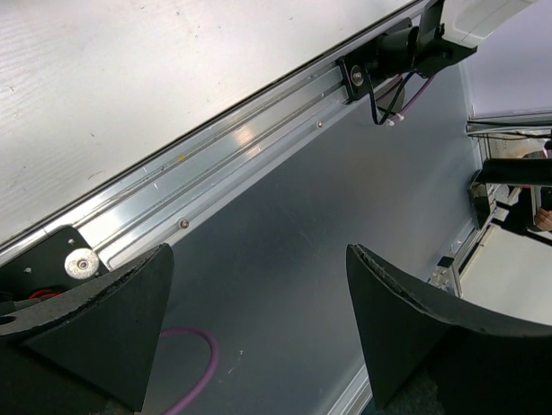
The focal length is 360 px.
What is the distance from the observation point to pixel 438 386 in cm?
6.8

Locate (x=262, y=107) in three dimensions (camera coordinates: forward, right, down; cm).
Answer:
(44.5, -1.8, -12.5)

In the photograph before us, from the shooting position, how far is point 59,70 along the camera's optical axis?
0.303m

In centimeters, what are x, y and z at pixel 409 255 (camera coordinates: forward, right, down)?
(70.6, 26.7, 9.5)

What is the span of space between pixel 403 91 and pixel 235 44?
34.8 cm

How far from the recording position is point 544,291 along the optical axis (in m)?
2.388

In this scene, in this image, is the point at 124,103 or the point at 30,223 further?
the point at 124,103

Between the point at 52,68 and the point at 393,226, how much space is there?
565 millimetres

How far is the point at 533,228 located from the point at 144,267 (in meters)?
1.754

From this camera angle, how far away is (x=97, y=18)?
0.317 meters

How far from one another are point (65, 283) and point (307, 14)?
0.431 metres

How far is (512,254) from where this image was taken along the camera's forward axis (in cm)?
268.0

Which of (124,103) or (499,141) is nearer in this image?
(124,103)

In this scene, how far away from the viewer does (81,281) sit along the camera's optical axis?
32.1 cm

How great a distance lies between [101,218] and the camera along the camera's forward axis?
1.108 ft

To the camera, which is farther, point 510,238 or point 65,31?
point 510,238

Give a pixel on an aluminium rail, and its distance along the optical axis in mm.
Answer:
[212, 184], 411 mm

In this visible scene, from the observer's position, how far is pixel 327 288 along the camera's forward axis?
559 mm
